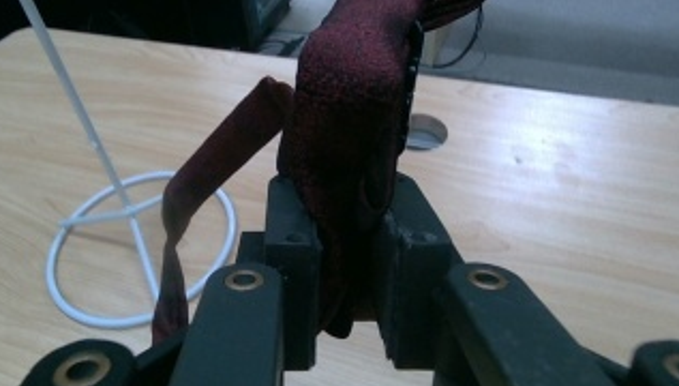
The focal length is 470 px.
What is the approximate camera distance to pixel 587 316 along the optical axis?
27.7 cm

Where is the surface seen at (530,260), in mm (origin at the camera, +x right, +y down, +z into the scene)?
(119, 42, 304)

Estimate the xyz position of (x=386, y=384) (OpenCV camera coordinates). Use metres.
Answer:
(0.025, 0.103, 0.254)

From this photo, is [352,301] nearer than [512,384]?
No

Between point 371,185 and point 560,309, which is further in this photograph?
point 560,309

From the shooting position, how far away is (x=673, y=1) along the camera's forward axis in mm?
1759

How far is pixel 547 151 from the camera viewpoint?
1.218 feet

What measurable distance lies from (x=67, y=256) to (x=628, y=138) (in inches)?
16.95

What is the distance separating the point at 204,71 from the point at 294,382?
34.2 cm

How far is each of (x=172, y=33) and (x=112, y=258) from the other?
4.357ft

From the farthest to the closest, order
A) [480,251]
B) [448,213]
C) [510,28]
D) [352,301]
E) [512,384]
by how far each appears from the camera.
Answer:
[510,28]
[448,213]
[480,251]
[352,301]
[512,384]

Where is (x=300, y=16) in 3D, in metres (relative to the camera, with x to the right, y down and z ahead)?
(-0.156, -0.705, 1.832)

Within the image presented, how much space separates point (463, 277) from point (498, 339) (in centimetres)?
1.4

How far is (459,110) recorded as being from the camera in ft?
1.349

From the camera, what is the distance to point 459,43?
1.661m

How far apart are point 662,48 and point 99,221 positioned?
179.1 centimetres

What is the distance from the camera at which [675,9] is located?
1720 millimetres

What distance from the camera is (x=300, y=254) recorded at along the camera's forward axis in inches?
3.05

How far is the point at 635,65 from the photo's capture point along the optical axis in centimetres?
152.0

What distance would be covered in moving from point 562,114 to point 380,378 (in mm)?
272

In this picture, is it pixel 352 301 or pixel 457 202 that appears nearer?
pixel 352 301

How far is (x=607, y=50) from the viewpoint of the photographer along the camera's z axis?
1.586 m

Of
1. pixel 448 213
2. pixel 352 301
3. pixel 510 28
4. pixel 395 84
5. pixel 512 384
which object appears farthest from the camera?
pixel 510 28
